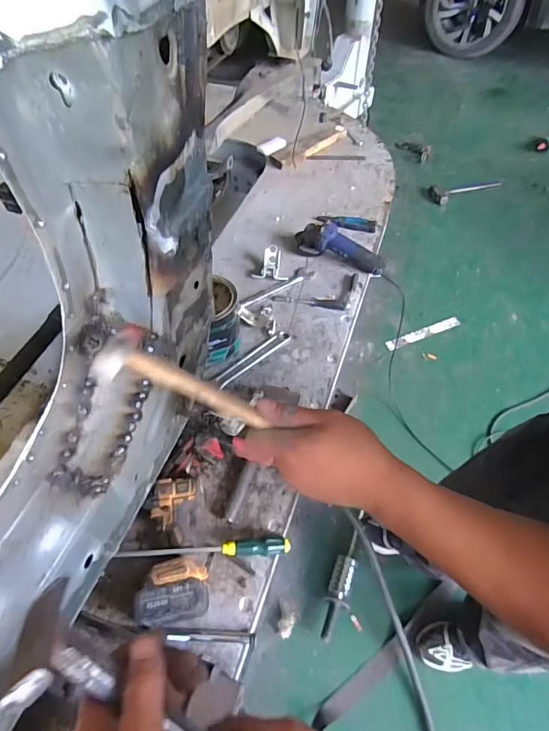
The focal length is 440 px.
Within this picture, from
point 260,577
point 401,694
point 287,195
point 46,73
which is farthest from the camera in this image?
point 287,195

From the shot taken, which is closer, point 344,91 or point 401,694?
point 401,694

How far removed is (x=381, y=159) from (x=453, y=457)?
1.21 m

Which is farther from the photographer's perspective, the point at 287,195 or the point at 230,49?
the point at 287,195

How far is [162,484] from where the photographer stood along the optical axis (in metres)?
0.85

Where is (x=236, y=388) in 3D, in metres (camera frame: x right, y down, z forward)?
(-0.093, 0.056, 1.067)

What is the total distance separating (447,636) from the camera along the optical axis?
1172mm

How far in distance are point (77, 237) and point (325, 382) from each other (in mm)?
770

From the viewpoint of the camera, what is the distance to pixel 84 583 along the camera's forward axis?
46.3 centimetres

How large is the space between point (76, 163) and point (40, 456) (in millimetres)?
272

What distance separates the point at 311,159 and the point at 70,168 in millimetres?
1607

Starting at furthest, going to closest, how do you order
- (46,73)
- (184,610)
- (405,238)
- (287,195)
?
1. (405,238)
2. (287,195)
3. (184,610)
4. (46,73)

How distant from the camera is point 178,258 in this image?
1.378 ft

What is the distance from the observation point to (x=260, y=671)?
3.859 feet

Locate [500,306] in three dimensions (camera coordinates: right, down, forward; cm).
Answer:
(104.5, -27.2, 201.9)

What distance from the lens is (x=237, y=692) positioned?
2.231 feet

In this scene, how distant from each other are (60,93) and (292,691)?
1.34 metres

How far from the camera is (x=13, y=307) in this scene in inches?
27.55

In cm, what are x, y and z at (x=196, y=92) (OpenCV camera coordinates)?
(-7.1, -24.9, 39.7)

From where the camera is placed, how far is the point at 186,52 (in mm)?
366

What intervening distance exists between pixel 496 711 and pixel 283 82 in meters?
1.78

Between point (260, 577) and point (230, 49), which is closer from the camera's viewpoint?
point (260, 577)

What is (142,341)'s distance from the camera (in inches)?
17.76
